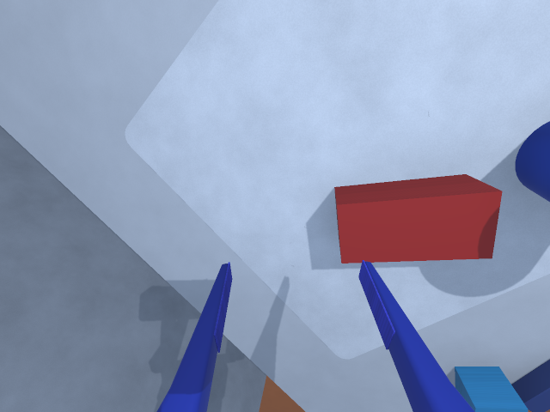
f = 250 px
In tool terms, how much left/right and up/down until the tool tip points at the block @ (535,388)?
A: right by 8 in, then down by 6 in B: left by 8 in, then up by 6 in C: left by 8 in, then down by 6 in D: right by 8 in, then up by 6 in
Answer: A
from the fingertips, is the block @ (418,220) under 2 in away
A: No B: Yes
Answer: A
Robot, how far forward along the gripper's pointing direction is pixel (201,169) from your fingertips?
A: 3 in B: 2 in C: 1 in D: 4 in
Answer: D
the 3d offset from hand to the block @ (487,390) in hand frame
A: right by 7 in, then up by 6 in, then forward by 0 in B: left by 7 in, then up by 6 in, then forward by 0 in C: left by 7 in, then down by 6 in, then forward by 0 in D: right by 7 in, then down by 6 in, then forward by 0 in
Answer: D
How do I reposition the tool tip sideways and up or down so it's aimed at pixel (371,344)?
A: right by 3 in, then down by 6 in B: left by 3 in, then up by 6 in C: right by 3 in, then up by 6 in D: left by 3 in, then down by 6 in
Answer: A
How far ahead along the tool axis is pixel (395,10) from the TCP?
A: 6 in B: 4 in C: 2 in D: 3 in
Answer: B
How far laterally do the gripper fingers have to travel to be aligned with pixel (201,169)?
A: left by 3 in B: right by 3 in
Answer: A
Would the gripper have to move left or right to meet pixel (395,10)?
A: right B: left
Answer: A
